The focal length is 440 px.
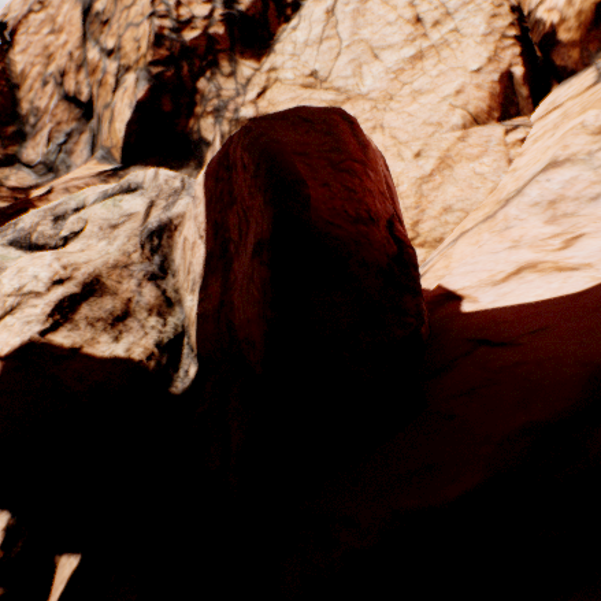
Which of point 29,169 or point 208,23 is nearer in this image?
point 208,23

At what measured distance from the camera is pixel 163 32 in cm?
1698

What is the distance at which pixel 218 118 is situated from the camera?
16567mm

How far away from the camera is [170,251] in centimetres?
725

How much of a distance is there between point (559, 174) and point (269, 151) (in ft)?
26.0

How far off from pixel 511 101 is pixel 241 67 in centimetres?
1007

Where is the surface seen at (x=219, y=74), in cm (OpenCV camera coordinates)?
(-297, -850, 1712)

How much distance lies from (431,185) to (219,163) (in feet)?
26.0

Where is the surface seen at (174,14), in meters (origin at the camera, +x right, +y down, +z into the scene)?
(-4.70, -10.84, 17.45)

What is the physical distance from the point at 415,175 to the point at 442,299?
662cm

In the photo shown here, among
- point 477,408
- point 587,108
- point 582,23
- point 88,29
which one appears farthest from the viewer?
point 88,29

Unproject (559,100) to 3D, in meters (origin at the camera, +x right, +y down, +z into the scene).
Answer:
(7.93, -6.09, 13.00)

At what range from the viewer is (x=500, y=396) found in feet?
13.2

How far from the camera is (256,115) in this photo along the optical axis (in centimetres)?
1625

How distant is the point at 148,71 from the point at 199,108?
218cm

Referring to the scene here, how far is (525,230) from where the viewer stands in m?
8.27

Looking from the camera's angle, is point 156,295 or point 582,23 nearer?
point 156,295

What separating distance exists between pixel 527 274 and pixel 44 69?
78.2 ft

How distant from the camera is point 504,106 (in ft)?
46.9

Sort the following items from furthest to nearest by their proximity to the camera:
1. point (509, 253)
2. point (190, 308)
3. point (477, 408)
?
1. point (509, 253)
2. point (190, 308)
3. point (477, 408)

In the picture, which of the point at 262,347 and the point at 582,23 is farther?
the point at 582,23

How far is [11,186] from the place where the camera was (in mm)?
19912

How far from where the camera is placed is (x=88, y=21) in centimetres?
2002
